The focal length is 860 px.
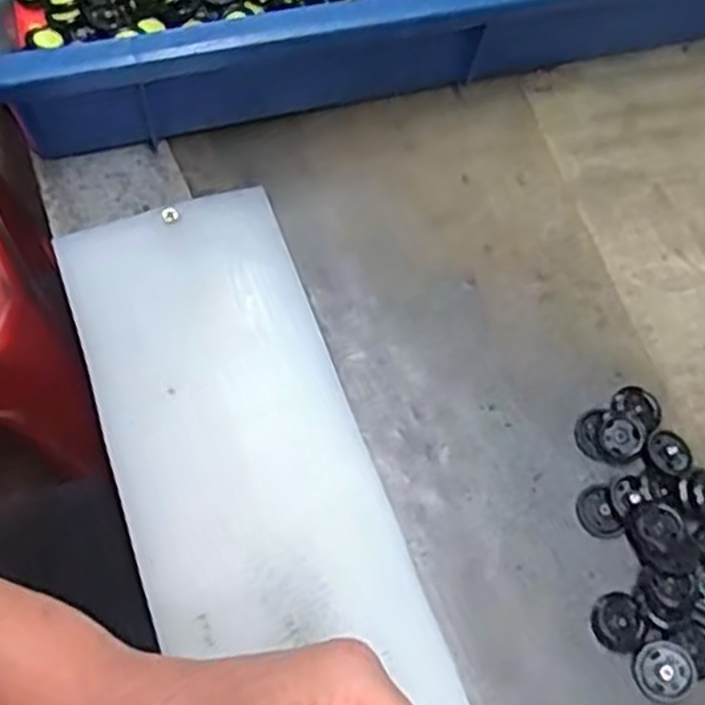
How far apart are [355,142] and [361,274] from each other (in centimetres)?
6.7

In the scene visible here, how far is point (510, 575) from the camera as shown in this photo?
33.5 centimetres

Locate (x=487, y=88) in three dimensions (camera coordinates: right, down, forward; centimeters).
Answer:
(6.6, -13.0, 41.3)

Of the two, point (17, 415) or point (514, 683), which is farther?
point (17, 415)

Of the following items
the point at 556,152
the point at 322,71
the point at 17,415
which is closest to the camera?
the point at 322,71

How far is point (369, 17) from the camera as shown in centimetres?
33.1

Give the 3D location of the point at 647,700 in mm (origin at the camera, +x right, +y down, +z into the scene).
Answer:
(105, 123, 322)

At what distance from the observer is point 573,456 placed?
0.353m

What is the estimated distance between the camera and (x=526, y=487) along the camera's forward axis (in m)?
0.349

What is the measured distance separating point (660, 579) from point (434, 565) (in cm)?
8.4

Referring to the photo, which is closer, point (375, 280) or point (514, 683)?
point (514, 683)

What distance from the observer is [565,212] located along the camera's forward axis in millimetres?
394

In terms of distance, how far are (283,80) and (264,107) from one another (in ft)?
0.082

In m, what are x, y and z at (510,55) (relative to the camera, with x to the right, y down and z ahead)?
(0.073, -0.139, 0.392)

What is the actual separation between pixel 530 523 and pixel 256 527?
0.347ft

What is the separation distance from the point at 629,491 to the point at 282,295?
0.159 m

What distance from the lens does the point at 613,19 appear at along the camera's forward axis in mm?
377

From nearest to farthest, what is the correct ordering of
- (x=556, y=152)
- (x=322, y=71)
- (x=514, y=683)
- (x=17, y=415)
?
(x=514, y=683) < (x=322, y=71) < (x=556, y=152) < (x=17, y=415)

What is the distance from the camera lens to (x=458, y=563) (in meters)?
0.336

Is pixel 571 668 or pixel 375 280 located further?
pixel 375 280

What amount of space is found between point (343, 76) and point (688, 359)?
7.56 inches

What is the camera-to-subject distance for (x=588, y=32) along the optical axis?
0.388 m

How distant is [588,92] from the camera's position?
0.416 m
